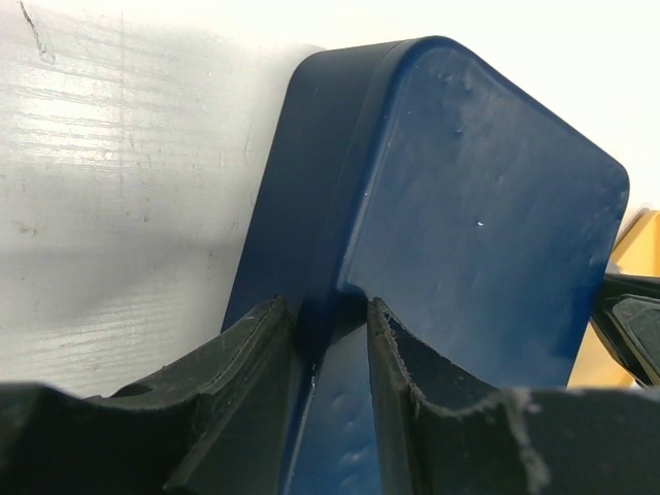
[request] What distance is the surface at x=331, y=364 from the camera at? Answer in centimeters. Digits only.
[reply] 14
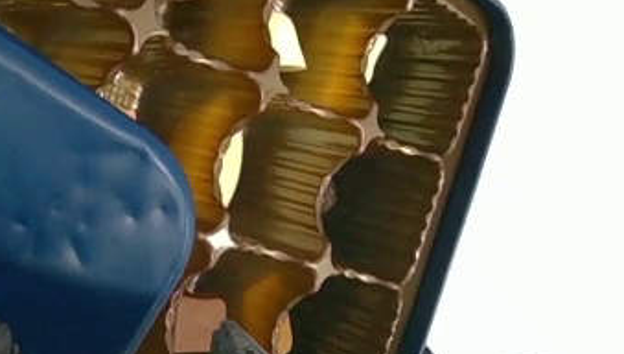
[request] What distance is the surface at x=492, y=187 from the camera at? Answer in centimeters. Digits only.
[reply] 39
